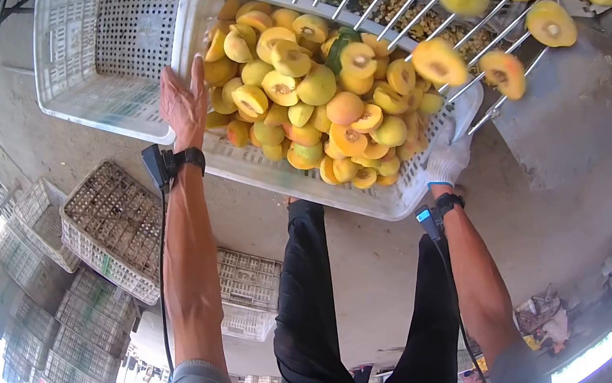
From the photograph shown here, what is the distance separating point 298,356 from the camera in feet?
1.37

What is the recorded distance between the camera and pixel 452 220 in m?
0.37

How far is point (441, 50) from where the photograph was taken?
7.66 inches

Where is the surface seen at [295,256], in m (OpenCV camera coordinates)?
(-0.027, 0.169, 0.636)

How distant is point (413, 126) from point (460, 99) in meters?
0.11

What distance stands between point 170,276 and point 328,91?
1.086 ft

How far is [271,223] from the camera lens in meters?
0.97

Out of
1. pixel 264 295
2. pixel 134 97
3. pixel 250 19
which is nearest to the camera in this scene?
pixel 250 19

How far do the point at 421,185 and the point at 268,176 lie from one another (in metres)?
0.32

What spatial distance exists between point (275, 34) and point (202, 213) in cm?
27.6

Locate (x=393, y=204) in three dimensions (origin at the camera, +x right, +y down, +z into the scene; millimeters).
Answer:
(203, 32, 558)

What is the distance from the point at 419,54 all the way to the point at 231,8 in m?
0.35

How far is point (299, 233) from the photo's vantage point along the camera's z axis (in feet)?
2.28

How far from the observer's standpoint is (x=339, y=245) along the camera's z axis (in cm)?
127.5

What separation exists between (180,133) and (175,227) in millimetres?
158

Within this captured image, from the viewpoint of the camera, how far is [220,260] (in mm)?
1030

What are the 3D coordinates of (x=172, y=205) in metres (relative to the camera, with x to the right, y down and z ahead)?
(-0.178, 0.021, 0.299)

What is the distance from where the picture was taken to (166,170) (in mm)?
305

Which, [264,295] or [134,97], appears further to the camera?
[264,295]

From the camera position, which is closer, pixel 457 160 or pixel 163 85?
pixel 163 85

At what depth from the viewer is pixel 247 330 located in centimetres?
121.3

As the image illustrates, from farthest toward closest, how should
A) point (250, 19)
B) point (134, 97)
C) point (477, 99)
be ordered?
point (134, 97) → point (477, 99) → point (250, 19)
